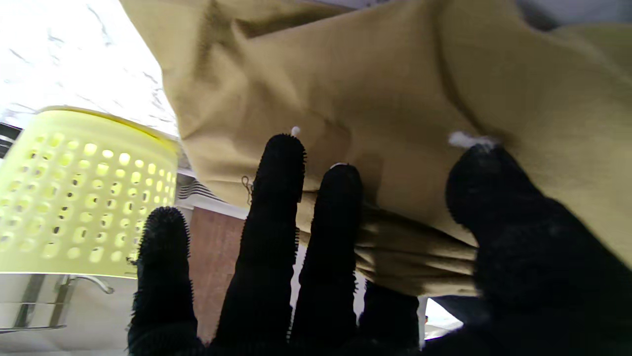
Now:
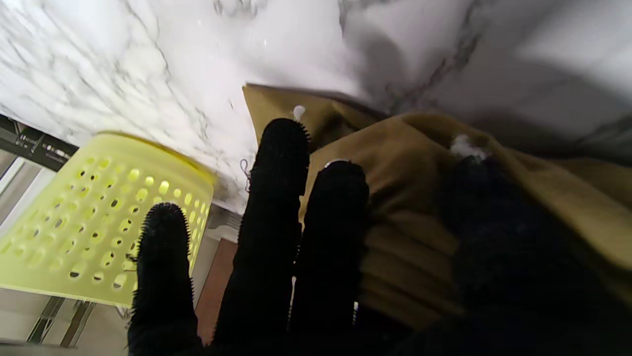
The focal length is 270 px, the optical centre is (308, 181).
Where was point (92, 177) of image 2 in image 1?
[44, 157]
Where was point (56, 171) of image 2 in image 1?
[3, 156]
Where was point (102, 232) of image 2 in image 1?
[69, 209]
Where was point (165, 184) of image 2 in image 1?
[125, 156]
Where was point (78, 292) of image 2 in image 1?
[56, 268]
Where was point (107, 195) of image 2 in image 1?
[66, 173]
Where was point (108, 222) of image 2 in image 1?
[73, 199]
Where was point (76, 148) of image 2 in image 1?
[19, 130]
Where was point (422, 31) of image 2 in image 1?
out of view
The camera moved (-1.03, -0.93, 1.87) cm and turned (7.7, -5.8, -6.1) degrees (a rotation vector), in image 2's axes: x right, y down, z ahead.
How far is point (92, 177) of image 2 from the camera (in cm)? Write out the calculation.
In image 1: (44, 157)
Lens distortion: small
Without the rotation = (44, 157) rotated by (-7.7, 5.8, 6.1) degrees = (96, 170)
Parallax in y = 170 − 177 = -7 px, too small to triangulate
Depth by eye ≈ 28.5 cm
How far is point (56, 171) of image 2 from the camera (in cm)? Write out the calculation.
In image 1: (3, 156)
Lens distortion: too large to triangulate
Depth by eye ≈ 42.0 cm
